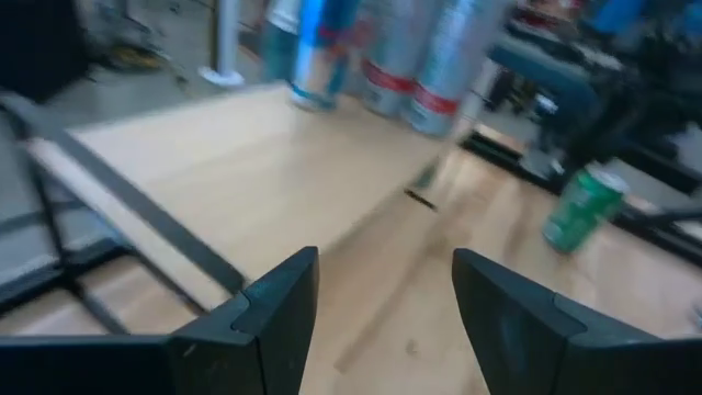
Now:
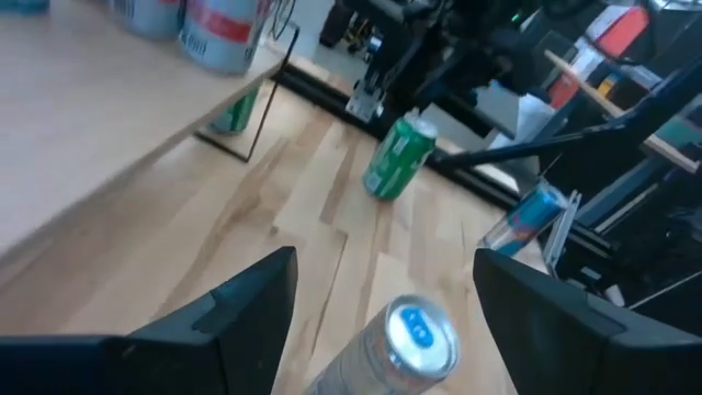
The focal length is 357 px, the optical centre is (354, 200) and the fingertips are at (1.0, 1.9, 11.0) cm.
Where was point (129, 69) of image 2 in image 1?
[378, 138]
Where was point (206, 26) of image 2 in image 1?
[426, 105]
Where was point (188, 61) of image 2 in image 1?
[409, 130]
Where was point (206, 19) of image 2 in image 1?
[427, 100]
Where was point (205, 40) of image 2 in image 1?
[424, 114]
